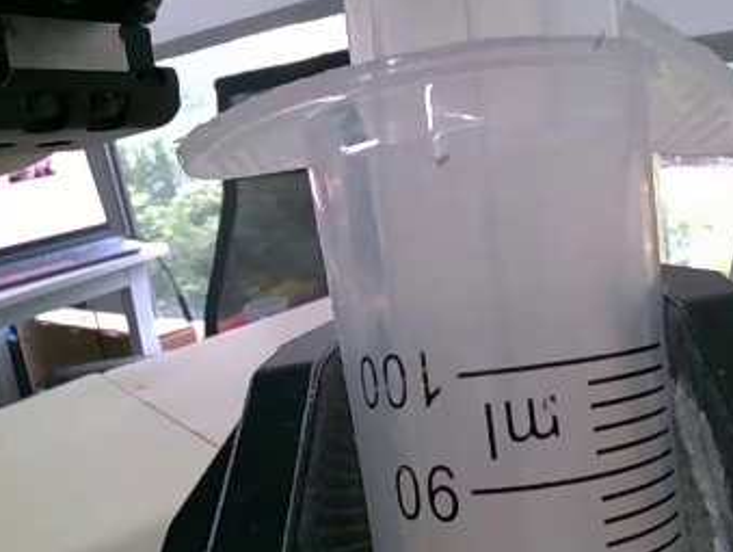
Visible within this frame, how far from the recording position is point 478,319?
0.246ft

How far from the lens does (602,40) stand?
3.00 inches

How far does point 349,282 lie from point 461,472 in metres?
0.021

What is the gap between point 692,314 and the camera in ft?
0.254

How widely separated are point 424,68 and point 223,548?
0.141ft

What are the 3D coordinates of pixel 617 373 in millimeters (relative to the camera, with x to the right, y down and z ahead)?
(23, 9, 76)

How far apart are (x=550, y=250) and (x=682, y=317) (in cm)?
1.5

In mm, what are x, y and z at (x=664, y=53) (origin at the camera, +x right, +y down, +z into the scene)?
(28, -21, 80)

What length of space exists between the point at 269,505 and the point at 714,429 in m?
0.037

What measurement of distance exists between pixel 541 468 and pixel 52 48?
8.9cm

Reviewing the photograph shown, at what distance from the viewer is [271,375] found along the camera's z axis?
0.267 ft

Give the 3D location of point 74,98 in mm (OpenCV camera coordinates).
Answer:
(-42, -25, 126)

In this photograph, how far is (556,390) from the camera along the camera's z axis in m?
0.075

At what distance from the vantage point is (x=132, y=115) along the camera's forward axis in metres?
0.137

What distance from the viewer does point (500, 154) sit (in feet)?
0.245

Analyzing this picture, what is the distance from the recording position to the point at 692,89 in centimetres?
8.4

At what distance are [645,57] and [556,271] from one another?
2.3cm

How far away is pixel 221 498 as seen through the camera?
68 mm
